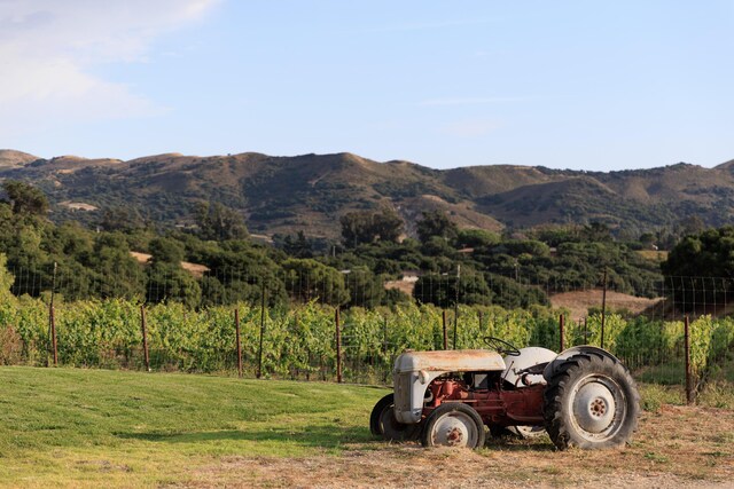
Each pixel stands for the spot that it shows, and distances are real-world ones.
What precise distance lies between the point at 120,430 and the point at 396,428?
3861 millimetres

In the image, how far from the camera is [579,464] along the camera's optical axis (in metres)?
11.1

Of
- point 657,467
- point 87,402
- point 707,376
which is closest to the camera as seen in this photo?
point 657,467

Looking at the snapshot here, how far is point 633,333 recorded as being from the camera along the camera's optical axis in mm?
29875

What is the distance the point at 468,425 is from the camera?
11836 millimetres

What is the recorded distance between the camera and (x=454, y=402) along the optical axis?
38.6 ft

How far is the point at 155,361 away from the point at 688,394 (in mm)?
15552

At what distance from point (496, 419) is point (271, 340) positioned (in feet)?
47.7

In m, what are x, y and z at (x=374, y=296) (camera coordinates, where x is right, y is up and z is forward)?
(0.45, -3.13, 57.78)

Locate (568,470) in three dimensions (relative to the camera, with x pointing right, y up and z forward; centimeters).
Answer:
(226, -254, 1073)

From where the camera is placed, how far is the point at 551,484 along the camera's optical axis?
991 cm

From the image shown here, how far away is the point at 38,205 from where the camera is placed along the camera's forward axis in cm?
7256

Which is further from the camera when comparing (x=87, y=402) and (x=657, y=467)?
(x=87, y=402)

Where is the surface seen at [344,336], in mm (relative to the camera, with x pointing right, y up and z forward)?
(-625, -2565, 26672)

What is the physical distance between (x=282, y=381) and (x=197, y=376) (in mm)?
2183

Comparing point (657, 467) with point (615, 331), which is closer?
point (657, 467)

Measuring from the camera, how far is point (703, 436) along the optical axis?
1332 cm

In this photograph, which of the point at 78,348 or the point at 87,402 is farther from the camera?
the point at 78,348

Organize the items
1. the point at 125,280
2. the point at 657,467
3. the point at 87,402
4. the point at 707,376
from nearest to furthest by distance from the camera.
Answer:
the point at 657,467 → the point at 87,402 → the point at 707,376 → the point at 125,280

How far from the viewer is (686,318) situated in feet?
55.4

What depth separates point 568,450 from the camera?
39.0 feet

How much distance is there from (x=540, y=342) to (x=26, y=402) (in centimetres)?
1776

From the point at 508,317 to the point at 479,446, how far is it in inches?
839
